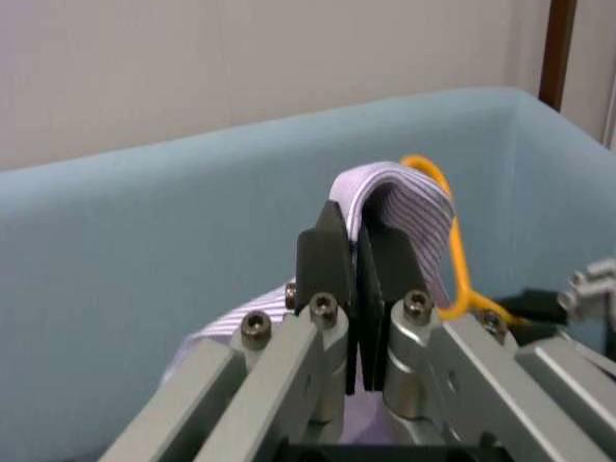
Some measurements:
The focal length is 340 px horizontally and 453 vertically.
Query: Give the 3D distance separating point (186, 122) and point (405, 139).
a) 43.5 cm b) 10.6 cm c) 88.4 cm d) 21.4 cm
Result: a)
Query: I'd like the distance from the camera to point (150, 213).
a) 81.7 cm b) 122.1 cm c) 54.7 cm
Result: c)
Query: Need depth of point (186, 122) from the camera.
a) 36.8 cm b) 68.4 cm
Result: b)
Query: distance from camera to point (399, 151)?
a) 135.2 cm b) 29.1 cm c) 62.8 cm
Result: c)
